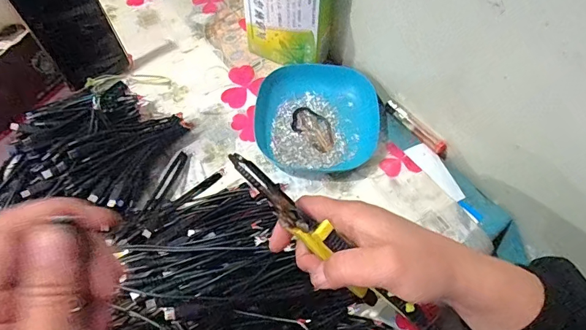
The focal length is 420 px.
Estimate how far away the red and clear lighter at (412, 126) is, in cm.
49.1
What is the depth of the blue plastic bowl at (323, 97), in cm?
48.7
